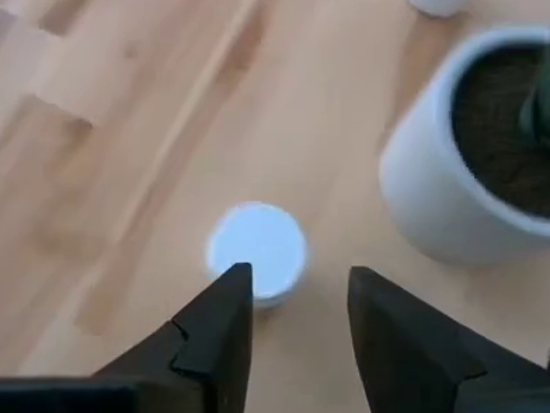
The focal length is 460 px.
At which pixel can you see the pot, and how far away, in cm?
(500,165), 18.9 cm

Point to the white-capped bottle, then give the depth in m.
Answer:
(257, 250), 0.170 m

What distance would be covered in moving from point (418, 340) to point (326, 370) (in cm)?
16.9

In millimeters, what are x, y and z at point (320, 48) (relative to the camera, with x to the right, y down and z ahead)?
(27, -96, 277)

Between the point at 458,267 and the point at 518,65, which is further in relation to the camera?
the point at 458,267

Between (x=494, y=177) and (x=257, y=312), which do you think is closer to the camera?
(x=494, y=177)

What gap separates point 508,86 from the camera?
0.197 meters

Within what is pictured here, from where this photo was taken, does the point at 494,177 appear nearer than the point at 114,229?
Yes

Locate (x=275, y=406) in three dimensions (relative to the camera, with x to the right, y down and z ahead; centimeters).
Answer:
(0.0, 9.8, 22.1)

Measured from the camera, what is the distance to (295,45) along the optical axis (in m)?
0.276

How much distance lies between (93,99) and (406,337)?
9.19 inches

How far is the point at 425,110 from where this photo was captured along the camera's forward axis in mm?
194

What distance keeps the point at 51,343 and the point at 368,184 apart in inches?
7.26

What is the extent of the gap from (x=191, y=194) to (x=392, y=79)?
13.9 cm

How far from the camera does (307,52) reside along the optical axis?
0.904 feet

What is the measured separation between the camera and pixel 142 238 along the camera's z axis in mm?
237

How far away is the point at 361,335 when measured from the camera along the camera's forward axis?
98 millimetres

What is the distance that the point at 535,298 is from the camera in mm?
248

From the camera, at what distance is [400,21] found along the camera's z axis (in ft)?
0.945
